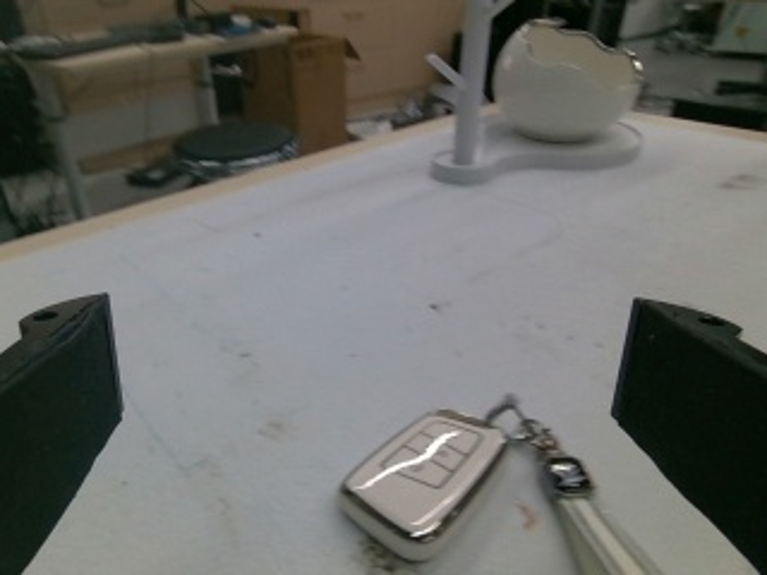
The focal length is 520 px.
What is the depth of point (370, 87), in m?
2.854
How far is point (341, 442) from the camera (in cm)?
22.7
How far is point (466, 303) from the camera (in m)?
0.313
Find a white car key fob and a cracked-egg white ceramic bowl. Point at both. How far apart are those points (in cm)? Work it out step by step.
White car key fob: pixel (411, 489), depth ≈ 18.6 cm
Cracked-egg white ceramic bowl: pixel (566, 77), depth ≈ 46.7 cm
Gap across the image ≈ 32.6 cm
Depth gap = 46.7 − 18.6 = 28.1 cm
Total distance = √(gap across the image² + depth gap²) = √(32.6² + 28.1²) = 43.0 cm
